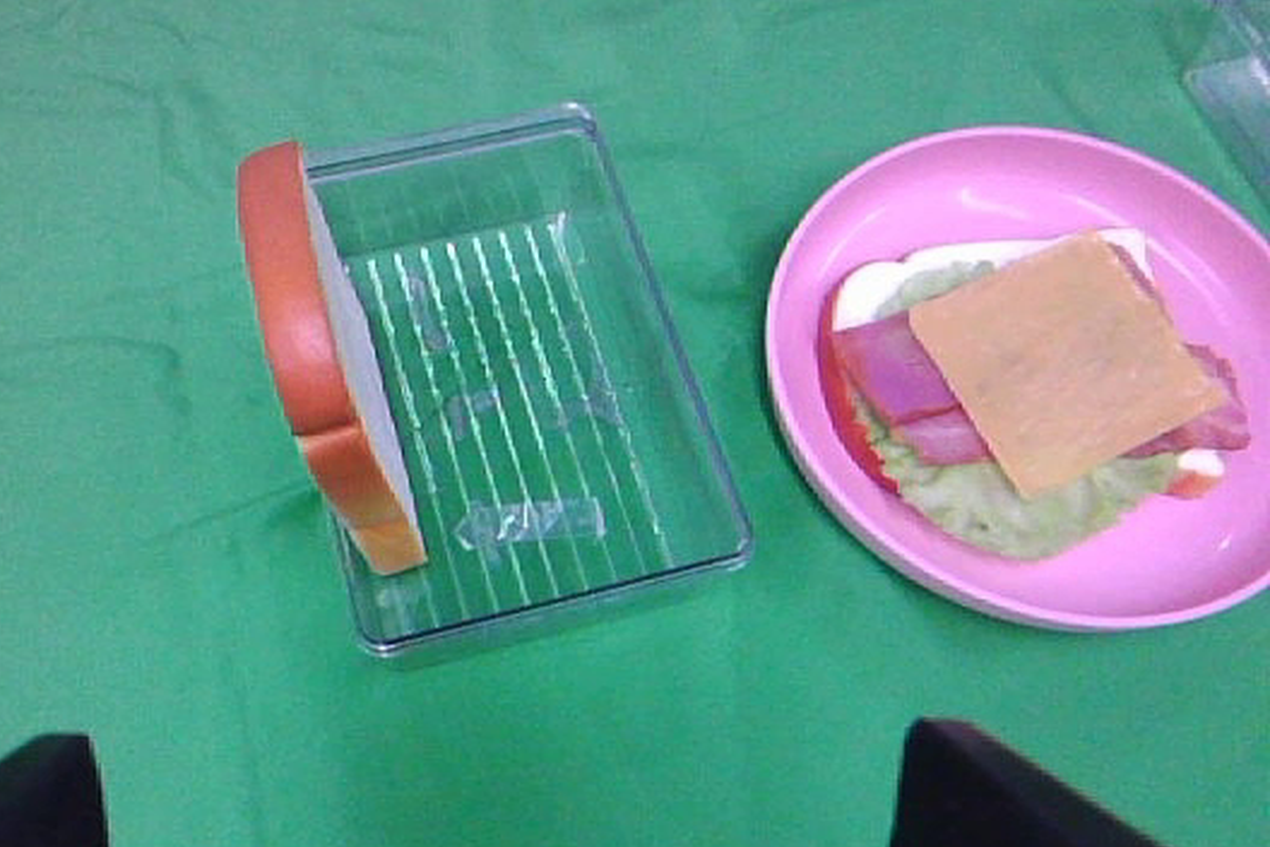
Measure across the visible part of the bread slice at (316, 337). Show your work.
Actual size ≈ 14.5 cm
Endpoints: (264, 150), (381, 572)
Size in the image = √((381 − 264)² + (572 − 150)²) = 438 px
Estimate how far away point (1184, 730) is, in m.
0.415
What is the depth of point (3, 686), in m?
0.411
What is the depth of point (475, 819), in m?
0.397
